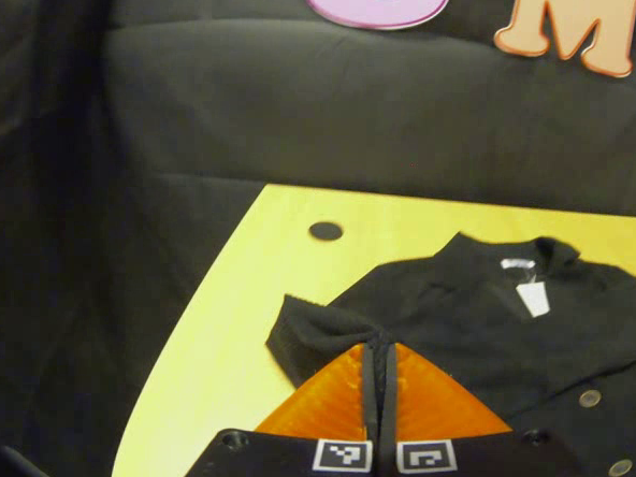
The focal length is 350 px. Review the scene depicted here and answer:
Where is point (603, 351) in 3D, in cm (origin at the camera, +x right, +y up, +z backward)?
(30.9, -16.4, -26.7)

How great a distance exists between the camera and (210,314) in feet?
1.238

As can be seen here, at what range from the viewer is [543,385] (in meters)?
0.262

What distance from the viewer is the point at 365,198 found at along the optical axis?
0.619 metres

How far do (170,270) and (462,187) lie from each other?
0.812 m

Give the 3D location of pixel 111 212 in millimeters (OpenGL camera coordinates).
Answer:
(-516, 54, -731)

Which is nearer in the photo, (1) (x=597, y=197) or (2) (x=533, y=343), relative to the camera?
(2) (x=533, y=343)

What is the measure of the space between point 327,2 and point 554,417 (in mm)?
756

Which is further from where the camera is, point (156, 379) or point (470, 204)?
point (470, 204)

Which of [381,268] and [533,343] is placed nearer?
[533,343]

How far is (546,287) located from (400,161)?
1.261 ft

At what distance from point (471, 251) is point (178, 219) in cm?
67.5

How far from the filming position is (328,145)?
63.4 cm

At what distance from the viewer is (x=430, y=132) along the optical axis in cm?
58.5

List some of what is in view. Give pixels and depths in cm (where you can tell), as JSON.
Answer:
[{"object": "sleeve", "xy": [314, 330]}, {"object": "yellow tabletop", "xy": [212, 346], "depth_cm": 33.9}, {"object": "black garment", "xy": [523, 346], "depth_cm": 31.0}]

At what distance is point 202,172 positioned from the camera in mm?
712

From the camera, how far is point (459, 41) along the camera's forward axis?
46.6 centimetres

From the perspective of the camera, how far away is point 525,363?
11.31 inches
